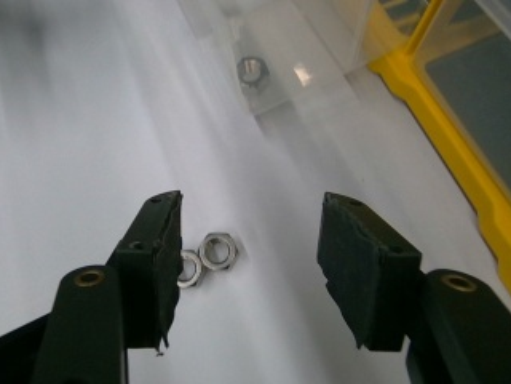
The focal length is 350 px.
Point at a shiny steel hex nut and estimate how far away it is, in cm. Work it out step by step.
Position in the image: (216, 239)
Edges: (198, 252), (237, 252)
Size in the image = 237 - 198 = 39 px
True size: about 2.2 cm
Distance = focal length * true size / size in the image = 350 * 2.2 / 39 = 19.7 cm
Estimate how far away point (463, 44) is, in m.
0.17
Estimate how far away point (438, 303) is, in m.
0.06
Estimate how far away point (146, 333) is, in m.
0.07
